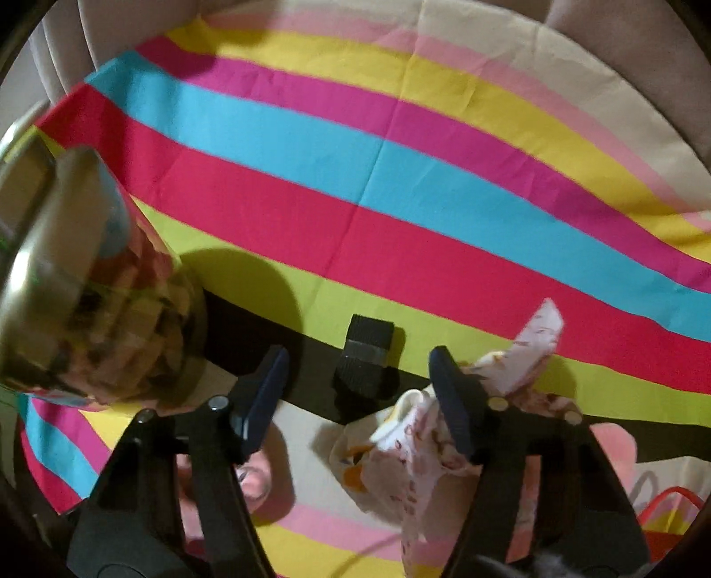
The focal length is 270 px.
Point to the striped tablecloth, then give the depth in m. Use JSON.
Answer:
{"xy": [400, 187], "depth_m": 0.177}

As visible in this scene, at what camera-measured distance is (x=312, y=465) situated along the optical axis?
137 mm

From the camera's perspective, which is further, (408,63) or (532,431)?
(408,63)

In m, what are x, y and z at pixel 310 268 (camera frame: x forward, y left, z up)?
(0.169, 0.030, 0.008)

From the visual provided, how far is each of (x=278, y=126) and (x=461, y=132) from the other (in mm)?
144

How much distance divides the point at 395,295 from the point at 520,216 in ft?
0.380

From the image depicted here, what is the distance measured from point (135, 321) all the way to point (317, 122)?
0.182 meters

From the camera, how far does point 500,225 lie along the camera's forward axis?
0.174 m

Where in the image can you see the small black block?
(367, 356)

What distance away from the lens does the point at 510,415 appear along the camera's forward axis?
6.8 centimetres

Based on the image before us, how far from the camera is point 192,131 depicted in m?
0.184

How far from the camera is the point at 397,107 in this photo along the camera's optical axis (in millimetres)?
183

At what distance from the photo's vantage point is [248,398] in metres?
0.077

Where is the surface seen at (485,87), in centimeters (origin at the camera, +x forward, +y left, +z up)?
(16.7, -10.6, 16.1)

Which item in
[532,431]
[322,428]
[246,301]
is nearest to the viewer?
[532,431]

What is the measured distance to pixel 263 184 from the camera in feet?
0.580

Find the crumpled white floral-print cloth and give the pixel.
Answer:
(400, 463)

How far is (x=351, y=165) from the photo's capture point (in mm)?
180

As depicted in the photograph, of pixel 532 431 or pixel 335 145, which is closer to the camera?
pixel 532 431

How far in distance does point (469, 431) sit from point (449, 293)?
4.32 inches
